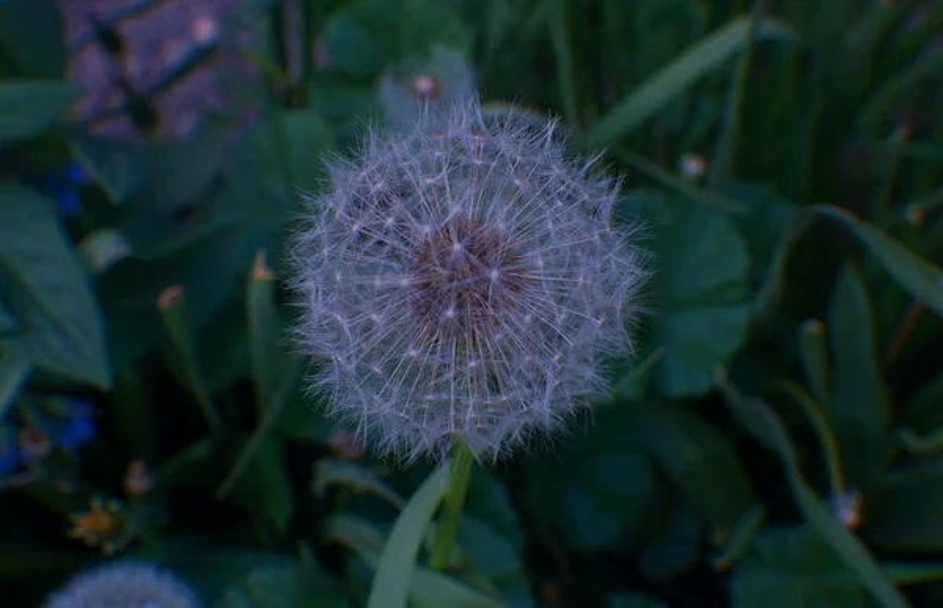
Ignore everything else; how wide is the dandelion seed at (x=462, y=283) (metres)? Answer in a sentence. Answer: I'd put it at 0.047 m.
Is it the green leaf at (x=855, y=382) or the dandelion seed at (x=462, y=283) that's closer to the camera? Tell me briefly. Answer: The dandelion seed, I think.
